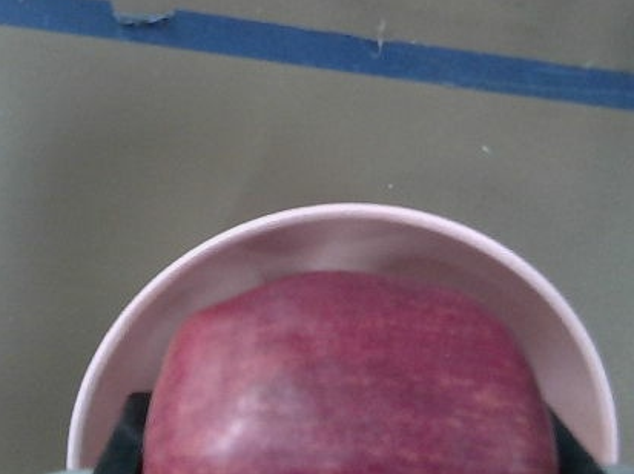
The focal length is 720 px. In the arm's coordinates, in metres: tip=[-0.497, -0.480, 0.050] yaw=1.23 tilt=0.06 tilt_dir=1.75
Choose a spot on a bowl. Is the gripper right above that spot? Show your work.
Bowl: pixel (356, 237)
Going straight down, the gripper lands at: (331, 427)
Error right in the image ≈ 0.009 m
Error up in the image ≈ 0.039 m
Image right, in the arm's axes = (cos(yaw), sin(yaw)) = (cos(1.23), sin(1.23)) = (0.334, 0.942)
Image up, in the arm's axes = (-sin(yaw), cos(yaw)) = (-0.942, 0.334)
Move = error right × image right + error up × image up = 0.009 × (0.334, 0.942) + 0.039 × (-0.942, 0.334) = (-0.034, 0.022) m
Target = tip + move = (-0.497, -0.480) + (-0.034, 0.022) = (-0.531, -0.458) m
Distance to move = √((-0.034)² + 0.022²) = 0.040 m
Lined up (within 0.02 m)? 0.040 ≥ 0.02, so no
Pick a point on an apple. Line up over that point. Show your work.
Apple: pixel (350, 454)
Going straight down, the gripper lands at: (331, 427)
Error right in the image ≈ -0.001 m
Error up in the image ≈ 0.015 m (as if seen from straight overhead; perspective puts the point's pixel below the landing spot)
Image right, in the arm's axes = (cos(yaw), sin(yaw)) = (cos(1.23), sin(1.23)) = (0.334, 0.942)
Image up, in the arm's axes = (-sin(yaw), cos(yaw)) = (-0.942, 0.334)
Move = error right × image right + error up × image up = -0.001 × (0.334, 0.942) + 0.015 × (-0.942, 0.334) = (-0.014, 0.004) m
Target = tip + move = (-0.497, -0.480) + (-0.014, 0.004) = (-0.511, -0.476) m
Distance to move = √((-0.014)² + 0.004²) = 0.015 m
Already lined up (within 0.02 m)? 0.015 < 0.02, so yes
